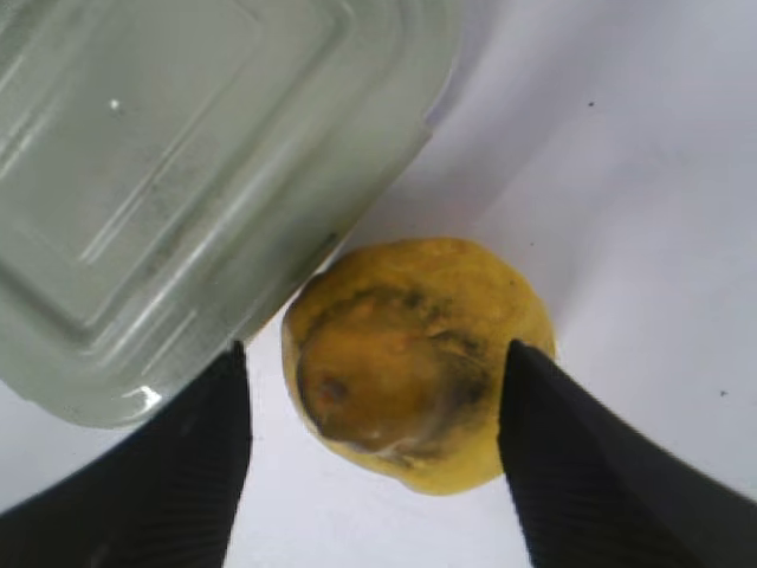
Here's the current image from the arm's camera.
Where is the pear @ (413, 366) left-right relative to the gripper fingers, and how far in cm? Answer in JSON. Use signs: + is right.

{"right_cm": 0.8}

